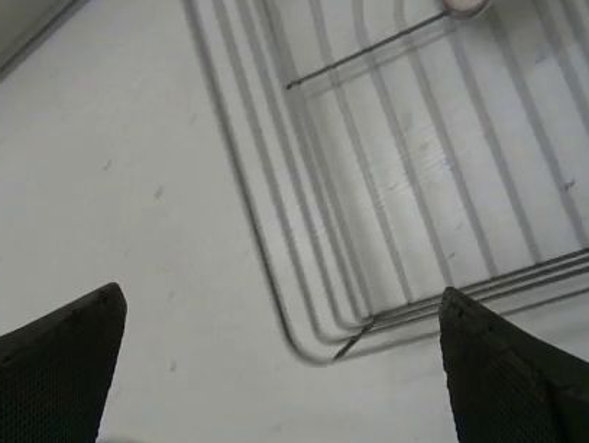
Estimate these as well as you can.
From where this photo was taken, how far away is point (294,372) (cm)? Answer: About 45.9 cm from the camera.
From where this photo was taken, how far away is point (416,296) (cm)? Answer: About 42.6 cm from the camera.
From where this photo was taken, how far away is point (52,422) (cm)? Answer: About 10.7 cm from the camera.
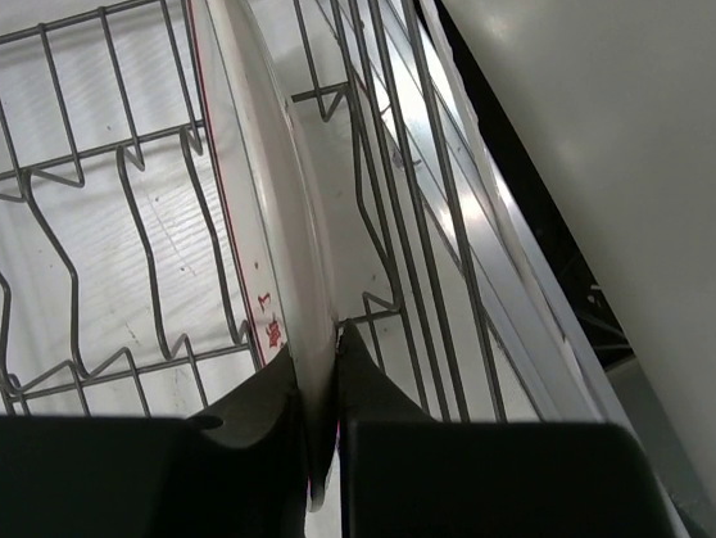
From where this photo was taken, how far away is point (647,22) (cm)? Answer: About 24.5 cm from the camera.
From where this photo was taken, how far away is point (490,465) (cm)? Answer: About 3.2 cm from the camera.
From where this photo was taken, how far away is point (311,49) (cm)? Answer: About 25.4 cm from the camera.
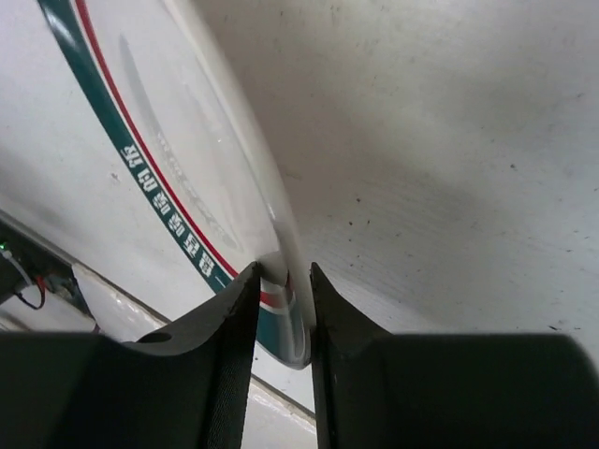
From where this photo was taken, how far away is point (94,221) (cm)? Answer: About 28.5 cm from the camera.
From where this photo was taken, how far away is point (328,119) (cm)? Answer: About 13.5 cm from the camera.
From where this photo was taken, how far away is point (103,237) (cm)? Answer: About 29.4 cm from the camera.
